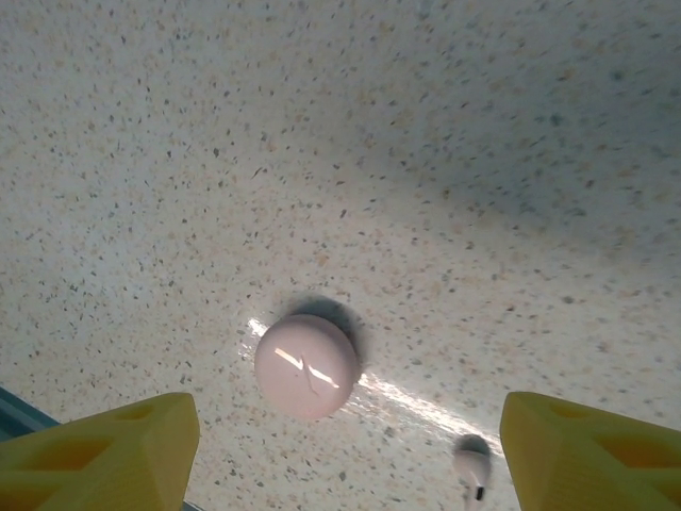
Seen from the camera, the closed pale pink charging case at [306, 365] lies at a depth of 18.9 centimeters.
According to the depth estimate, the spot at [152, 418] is 7.6 centimeters from the camera.
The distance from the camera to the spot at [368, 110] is 18.7 centimeters.
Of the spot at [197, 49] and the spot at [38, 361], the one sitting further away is the spot at [38, 361].
